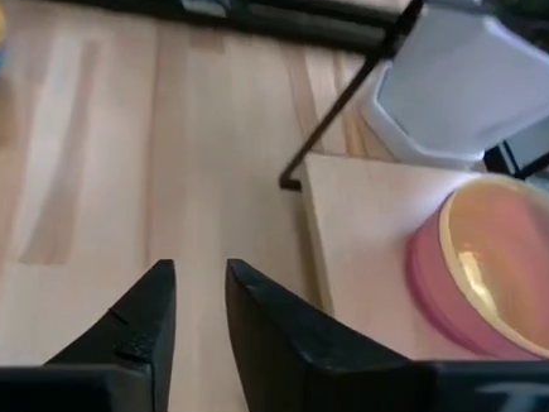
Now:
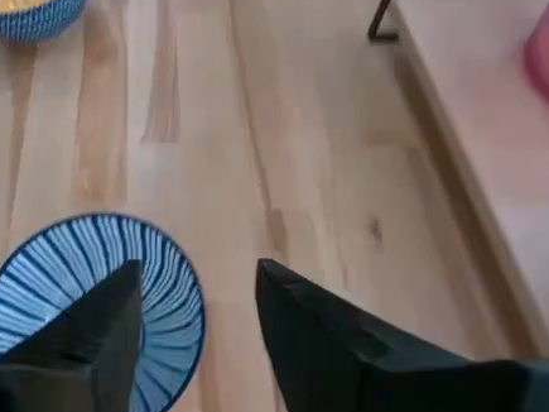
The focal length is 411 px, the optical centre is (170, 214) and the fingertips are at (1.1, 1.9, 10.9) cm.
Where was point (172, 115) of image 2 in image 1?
[65, 232]
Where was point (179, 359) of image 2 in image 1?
out of view
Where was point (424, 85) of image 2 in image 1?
[315, 247]
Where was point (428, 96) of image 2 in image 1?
[316, 258]
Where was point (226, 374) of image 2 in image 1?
out of view
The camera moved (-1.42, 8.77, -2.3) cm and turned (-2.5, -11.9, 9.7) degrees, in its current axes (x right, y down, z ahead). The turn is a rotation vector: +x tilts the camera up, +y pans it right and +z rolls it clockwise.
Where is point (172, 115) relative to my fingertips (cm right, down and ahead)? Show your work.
Match in image 1: (65, 232)
Lens distortion: small
Corrected for the turn = (65, 232) rotated by (2.5, 11.9, -9.7) degrees = (155, 224)
Parallax in y = 224 - 115 = 109 px
Pixels from centre = 224 - 214 = 10 px
Depth = (focal length * move down - pixels from centre * move ahead) / parallax = (411 * 8.77 - 10 * (-2.3)) / 109 = (3604.47 - (-23)) / 109 = 3627.47 / 109 = 33.3 cm
Right of the camera = (x - centre x) * depth / focal length = (172 - 170) * 33.3 / 411 = 0.2 cm
Down from the camera = (y - centre y) * depth / focal length = (115 - 214) * 33.3 / 411 = -8.0 cm
From the fingertips = (right, down, depth) - fingertips = (0.2, -8.0, 33.3) - (1.1, 1.9, 10.9) = (-0.9, -9.9, 22.4) cm
Between the fingers? no
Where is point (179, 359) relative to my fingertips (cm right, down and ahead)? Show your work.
Match in image 1: out of view, so can't triangulate
Depth: about 20.6 cm
Right of the camera = (x - centre x) * depth / focal length = (179 - 170) * 20.6 / 411 = 0.5 cm
Down from the camera = (y - centre y) * depth / focal length = (359 - 214) * 20.6 / 411 = 7.3 cm
From the fingertips = (right, down, depth) - fingertips = (0.5, 7.3, 20.6) - (1.1, 1.9, 10.9) = (-0.6, 5.4, 9.7) cm
Between the fingers? no
